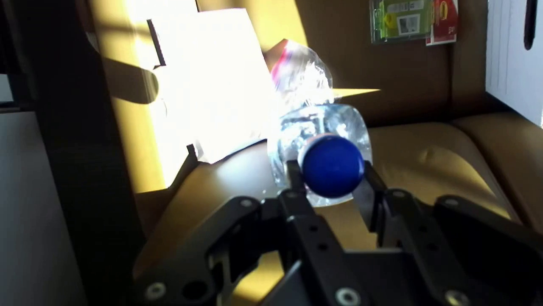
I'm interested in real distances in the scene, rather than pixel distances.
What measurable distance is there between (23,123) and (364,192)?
1.857 metres

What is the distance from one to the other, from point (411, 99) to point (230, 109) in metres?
0.427

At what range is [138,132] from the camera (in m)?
0.636

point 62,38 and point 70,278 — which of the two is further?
point 70,278

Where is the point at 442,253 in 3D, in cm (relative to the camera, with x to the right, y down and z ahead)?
(4.7, 2.8, 8.7)

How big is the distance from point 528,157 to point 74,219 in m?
1.862

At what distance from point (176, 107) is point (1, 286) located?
1376 mm

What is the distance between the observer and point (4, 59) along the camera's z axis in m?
1.468

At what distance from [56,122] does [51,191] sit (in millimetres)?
359

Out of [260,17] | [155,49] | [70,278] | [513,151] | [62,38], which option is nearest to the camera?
[513,151]

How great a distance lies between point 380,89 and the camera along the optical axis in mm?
732

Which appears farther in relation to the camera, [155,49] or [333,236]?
[155,49]

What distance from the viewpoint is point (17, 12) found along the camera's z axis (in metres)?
1.477

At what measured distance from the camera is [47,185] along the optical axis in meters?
1.581

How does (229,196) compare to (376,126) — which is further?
(376,126)

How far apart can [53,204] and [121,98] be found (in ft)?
4.334

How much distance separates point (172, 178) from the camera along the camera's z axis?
655 mm

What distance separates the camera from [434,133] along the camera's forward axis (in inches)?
23.85

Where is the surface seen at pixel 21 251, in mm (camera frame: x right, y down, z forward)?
(-1159, 449, 1433)

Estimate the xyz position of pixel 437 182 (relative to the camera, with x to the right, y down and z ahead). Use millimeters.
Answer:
(246, 44, 468)

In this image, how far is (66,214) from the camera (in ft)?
5.371

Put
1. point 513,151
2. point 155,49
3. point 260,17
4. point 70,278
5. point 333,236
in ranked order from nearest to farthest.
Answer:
point 333,236
point 513,151
point 155,49
point 260,17
point 70,278

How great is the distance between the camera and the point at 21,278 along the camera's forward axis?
1.420m
